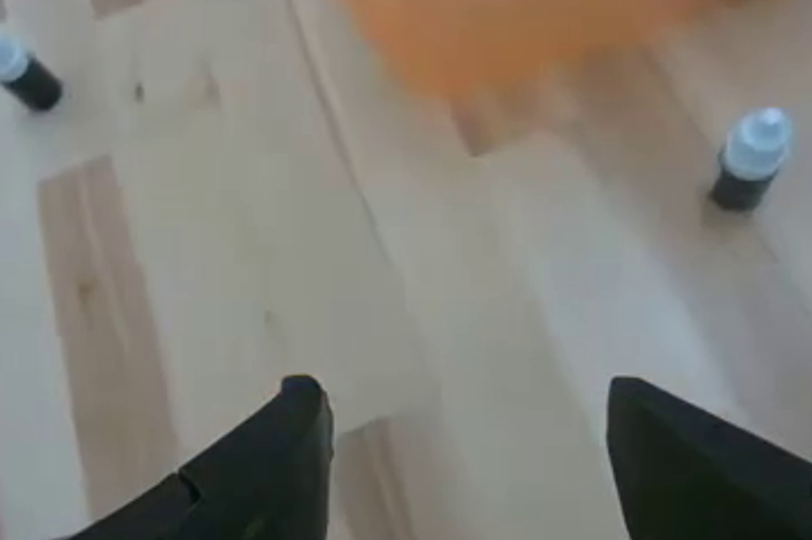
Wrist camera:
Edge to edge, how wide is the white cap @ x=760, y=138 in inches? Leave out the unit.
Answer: 0.7
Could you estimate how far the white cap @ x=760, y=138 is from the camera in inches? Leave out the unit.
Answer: 8.7
